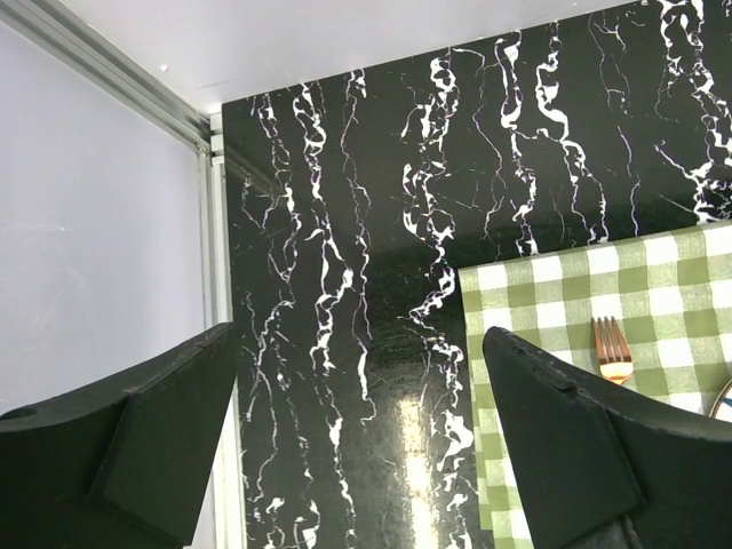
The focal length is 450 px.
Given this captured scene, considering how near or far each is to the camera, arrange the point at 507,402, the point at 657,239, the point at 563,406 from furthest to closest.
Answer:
the point at 657,239 → the point at 507,402 → the point at 563,406

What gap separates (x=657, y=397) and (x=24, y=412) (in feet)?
1.507

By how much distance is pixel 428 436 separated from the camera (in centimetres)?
44.3

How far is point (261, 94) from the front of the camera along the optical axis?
21.50 inches

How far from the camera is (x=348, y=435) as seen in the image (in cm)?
46.2

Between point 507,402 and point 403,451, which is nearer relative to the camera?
point 507,402

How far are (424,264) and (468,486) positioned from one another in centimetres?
22.2

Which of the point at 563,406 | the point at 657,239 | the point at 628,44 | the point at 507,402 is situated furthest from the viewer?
the point at 628,44

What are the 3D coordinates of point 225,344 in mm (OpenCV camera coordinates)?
(-43, 20, 134)

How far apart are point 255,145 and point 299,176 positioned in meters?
0.073

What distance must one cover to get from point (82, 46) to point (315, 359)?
370 mm

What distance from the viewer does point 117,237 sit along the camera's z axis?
44.0 cm

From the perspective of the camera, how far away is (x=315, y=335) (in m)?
0.486

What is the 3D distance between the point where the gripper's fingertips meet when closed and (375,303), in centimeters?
32.6

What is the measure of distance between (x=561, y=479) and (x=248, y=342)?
446 mm

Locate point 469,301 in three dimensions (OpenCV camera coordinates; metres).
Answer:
(0.100, 0.022, 0.438)

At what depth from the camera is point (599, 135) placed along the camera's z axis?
0.444 m

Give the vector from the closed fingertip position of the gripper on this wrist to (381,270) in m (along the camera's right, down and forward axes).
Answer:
(0.017, -0.028, 0.329)

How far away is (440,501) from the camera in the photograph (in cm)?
43.2

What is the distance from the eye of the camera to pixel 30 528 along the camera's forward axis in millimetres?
61

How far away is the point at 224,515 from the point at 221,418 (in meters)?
0.437

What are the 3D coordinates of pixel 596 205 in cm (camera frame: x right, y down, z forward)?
(22.5, -7.2, 43.6)

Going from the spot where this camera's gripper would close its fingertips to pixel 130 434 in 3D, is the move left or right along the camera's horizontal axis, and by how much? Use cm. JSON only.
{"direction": "left", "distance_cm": 4.1}

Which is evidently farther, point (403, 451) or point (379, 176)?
point (379, 176)

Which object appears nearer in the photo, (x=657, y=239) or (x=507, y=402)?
(x=507, y=402)

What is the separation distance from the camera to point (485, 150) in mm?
470

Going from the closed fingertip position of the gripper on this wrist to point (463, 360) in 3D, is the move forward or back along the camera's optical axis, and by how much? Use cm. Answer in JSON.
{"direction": "forward", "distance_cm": 29.6}
